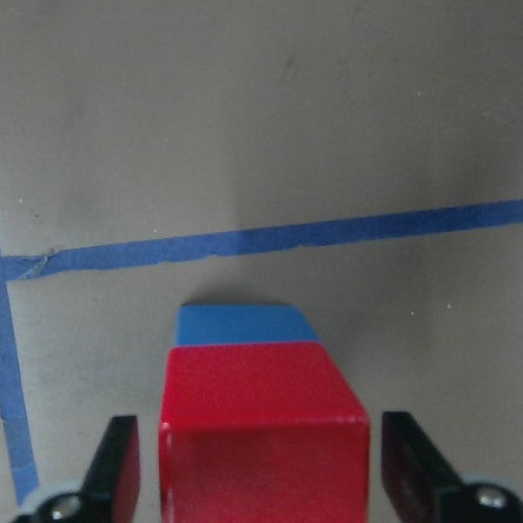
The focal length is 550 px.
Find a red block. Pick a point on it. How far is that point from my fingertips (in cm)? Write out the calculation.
Where the fingertips would meet: at (258, 437), depth ≈ 16.0 cm
Red block: at (264, 431), depth ≈ 12.4 cm
Forward = object depth - fingertip depth = 12.4 - 16.0 = -3.6 cm
Right of the fingertips ≈ -0.1 cm
Down from the fingertips ≈ -1.4 cm
Straight-line distance = sqrt(forward^2 + right^2 + down^2) = sqrt((-3.6)^2 + (-0.1)^2 + (-1.4)^2) = 3.9 cm
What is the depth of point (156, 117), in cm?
20.8
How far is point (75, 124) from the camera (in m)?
0.21
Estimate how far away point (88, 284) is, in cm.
21.7
